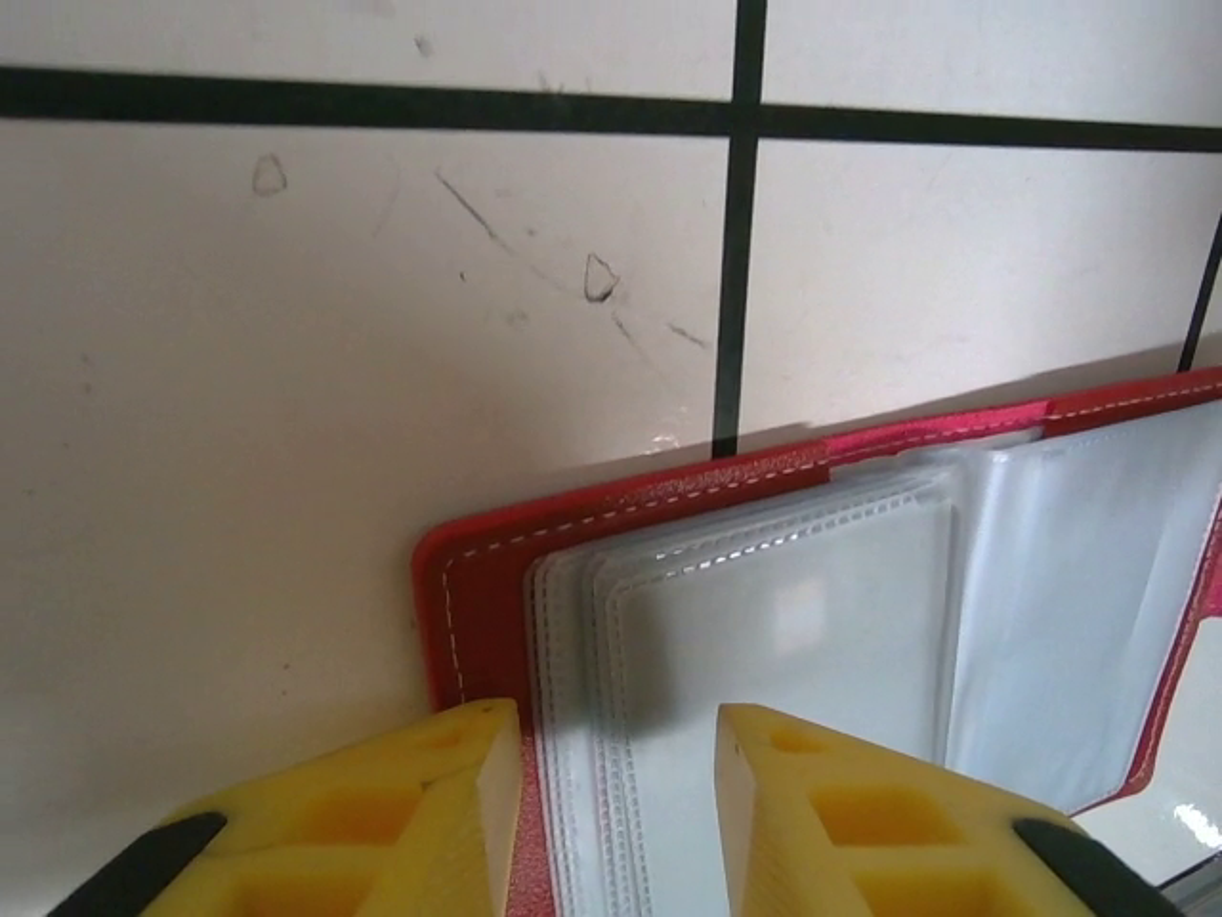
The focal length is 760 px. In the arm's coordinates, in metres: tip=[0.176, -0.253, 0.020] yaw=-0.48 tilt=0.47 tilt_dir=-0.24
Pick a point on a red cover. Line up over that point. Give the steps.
Red cover: at (472, 562)
Going straight down, the gripper lands at: (600, 713)
Offset right in the image ~ -0.014 m
Offset up in the image ~ 0.023 m
Image right, in the arm's axes = (cos(yaw), sin(yaw)) = (cos(-0.48), sin(-0.48)) = (0.887, -0.462)
Image up, in the arm's axes = (-sin(yaw), cos(yaw)) = (0.462, 0.887)
Move = offset right * image right + offset up * image up = -0.014 * (0.887, -0.462) + 0.023 * (0.462, 0.887) = (-0.002, 0.027) m
Goal = tip + move = (0.176, -0.253) + (-0.002, 0.027) = (0.174, -0.226) m
Length of the move = sqrt((-0.002)**2 + 0.027**2) = 0.027 m
Already lined up (within 0.02 m)? 0.027 >= 0.02, so no
